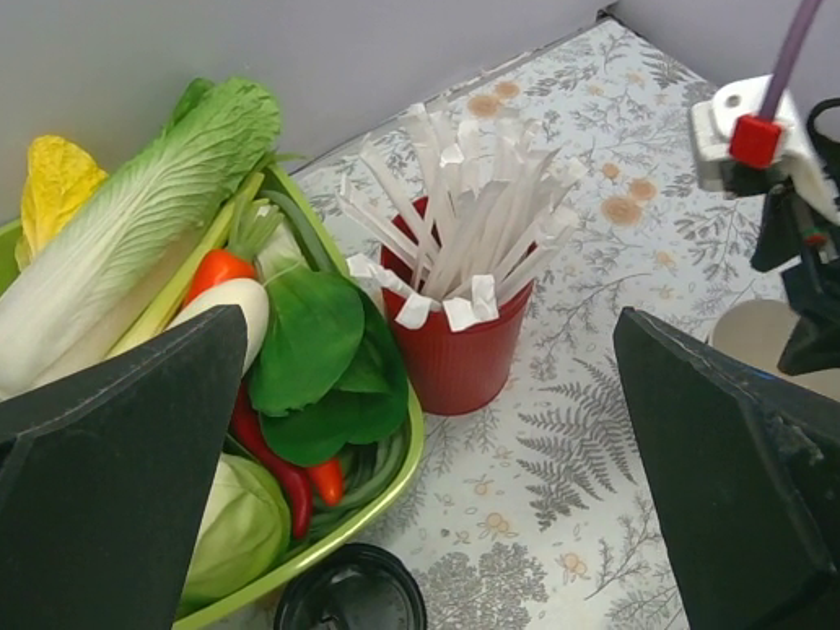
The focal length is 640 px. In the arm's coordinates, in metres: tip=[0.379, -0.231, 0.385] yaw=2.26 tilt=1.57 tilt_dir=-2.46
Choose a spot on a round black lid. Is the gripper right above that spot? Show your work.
Round black lid: at (360, 588)
Where the gripper would land: (412, 604)
Offset right in the picture ≈ -0.034 m
Offset up in the picture ≈ 0.010 m
Picture right, in the arm's axes = (cos(yaw), sin(yaw)) = (cos(2.26), sin(2.26)) = (-0.636, 0.772)
Picture up, in the arm's axes = (-sin(yaw), cos(yaw)) = (-0.772, -0.636)
Move = offset right × picture right + offset up × picture up = -0.034 × (-0.636, 0.772) + 0.010 × (-0.772, -0.636) = (0.014, -0.033) m
Goal = tip + move = (0.379, -0.231) + (0.014, -0.033) = (0.393, -0.264) m
Length of the move = √(0.014² + (-0.033)²) = 0.036 m
Lined up (within 0.02 m)? 0.036 ≥ 0.02, so no
